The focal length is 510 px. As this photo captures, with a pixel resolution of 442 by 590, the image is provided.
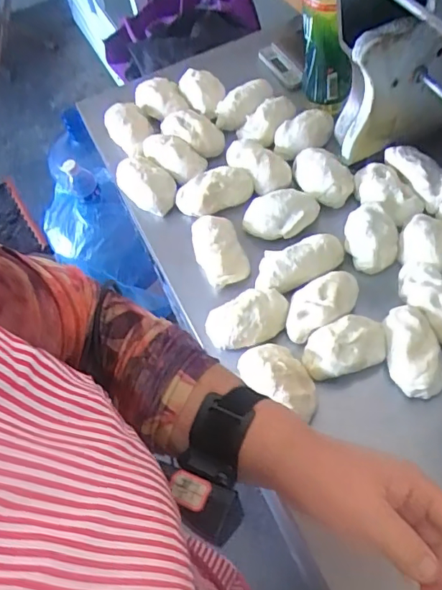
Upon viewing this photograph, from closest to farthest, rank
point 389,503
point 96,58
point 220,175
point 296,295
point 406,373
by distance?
point 389,503, point 406,373, point 296,295, point 220,175, point 96,58

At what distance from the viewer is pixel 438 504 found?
290mm

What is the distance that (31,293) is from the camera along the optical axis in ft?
1.004

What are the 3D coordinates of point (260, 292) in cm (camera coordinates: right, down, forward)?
(4.5, -0.2, 57.4)

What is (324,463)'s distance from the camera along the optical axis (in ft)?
0.967

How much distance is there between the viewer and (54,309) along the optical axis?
33.1 cm

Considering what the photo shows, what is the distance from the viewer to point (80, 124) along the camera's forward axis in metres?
1.396

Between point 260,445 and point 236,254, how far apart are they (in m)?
0.330

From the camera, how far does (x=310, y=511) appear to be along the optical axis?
294 millimetres

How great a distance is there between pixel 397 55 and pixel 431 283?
0.248m

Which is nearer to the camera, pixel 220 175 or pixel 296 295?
pixel 296 295

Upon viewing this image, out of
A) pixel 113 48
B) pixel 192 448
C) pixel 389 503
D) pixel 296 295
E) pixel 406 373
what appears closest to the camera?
pixel 389 503

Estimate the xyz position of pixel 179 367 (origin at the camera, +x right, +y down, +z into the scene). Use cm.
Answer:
(-2.8, 5.0, 34.9)

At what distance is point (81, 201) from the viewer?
1222 millimetres

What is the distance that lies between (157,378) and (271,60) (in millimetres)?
649

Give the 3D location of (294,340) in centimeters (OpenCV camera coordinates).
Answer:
(8.1, 5.1, 56.2)

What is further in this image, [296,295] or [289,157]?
[289,157]

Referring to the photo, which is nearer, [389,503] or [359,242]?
[389,503]

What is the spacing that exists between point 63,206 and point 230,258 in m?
0.791

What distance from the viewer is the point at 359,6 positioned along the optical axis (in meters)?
0.527

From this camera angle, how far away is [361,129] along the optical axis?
63.7cm

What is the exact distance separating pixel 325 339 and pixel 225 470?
244 millimetres

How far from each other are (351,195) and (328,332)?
20.8cm
